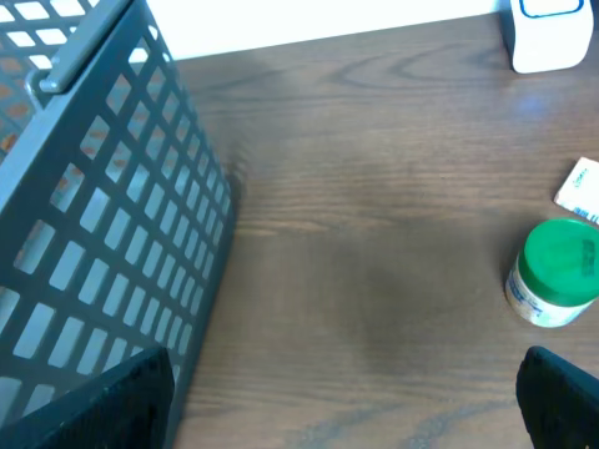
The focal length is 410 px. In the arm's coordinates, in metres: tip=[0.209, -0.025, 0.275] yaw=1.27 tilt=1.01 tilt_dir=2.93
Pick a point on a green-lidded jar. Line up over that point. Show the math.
Green-lidded jar: pixel (562, 273)
Going straight down, the gripper lands at: (391, 443)
Gap right in the image ~ 0.137 m
Gap up in the image ~ 0.108 m
Image right, in the arm's axes = (cos(yaw), sin(yaw)) = (cos(1.27), sin(1.27)) = (0.296, 0.955)
Image up, in the arm's axes = (-sin(yaw), cos(yaw)) = (-0.955, 0.296)
Move = gap right * image right + gap up * image up = 0.137 * (0.296, 0.955) + 0.108 * (-0.955, 0.296) = (-0.063, 0.163) m
New position = tip + move = (0.209, -0.025) + (-0.063, 0.163) = (0.146, 0.138) m
Distance to move = sqrt((-0.063)**2 + 0.163**2) = 0.175 m
Lined up before the move (within 0.02 m)? 0.175 >= 0.02, so no
